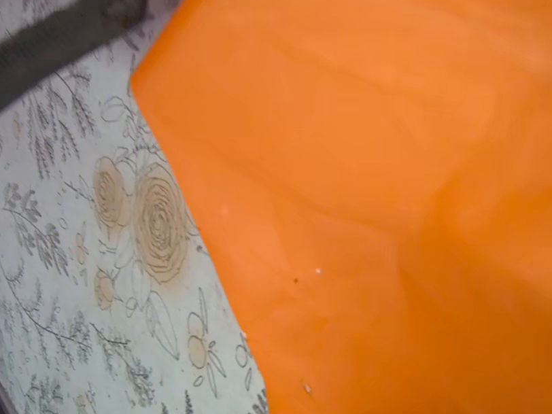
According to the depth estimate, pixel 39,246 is 0.264 m from the camera.
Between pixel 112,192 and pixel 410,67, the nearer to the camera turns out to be pixel 410,67.
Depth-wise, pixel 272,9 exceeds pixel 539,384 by 0.022 m.
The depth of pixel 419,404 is 0.077 m.
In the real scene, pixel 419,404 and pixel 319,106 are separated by 0.052 m, point to point.
